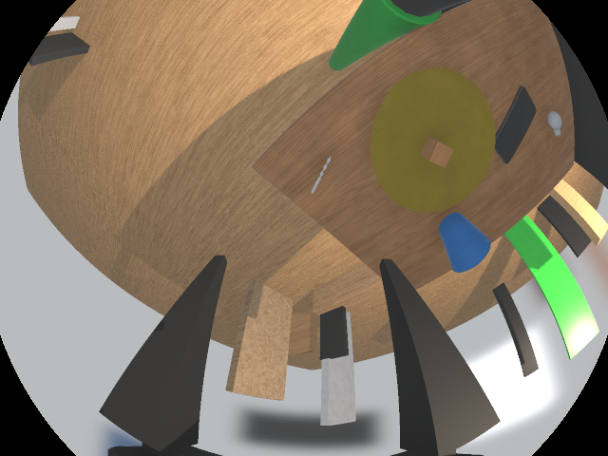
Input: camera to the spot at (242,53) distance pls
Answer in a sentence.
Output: The distance from the camera to the spot at (242,53) is 28.6 inches.
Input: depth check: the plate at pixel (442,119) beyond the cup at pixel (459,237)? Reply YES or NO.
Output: NO
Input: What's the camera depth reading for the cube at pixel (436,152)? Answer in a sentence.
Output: From where the picture was taken, the cube at pixel (436,152) is about 8.4 inches away.
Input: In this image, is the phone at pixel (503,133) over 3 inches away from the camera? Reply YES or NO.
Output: YES
